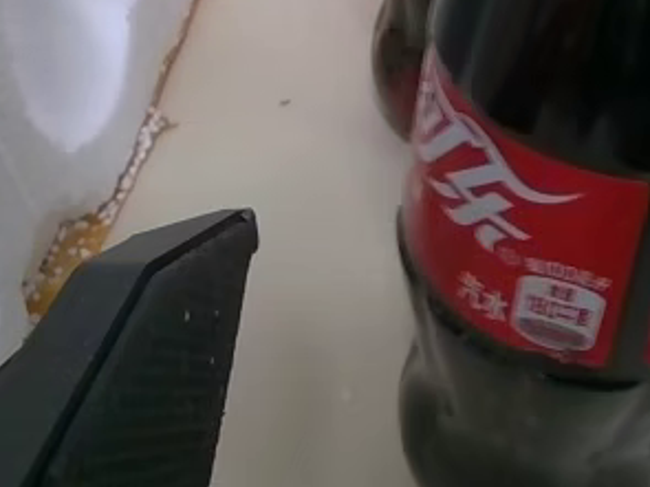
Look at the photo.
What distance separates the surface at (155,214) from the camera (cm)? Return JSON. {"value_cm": 23.6}
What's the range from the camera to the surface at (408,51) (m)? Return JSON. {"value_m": 0.222}
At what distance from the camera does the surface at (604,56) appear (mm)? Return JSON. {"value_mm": 84}
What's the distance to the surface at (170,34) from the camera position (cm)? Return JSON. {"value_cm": 27.0}
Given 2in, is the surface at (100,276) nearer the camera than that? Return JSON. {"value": false}
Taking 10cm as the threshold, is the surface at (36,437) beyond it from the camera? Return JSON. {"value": false}
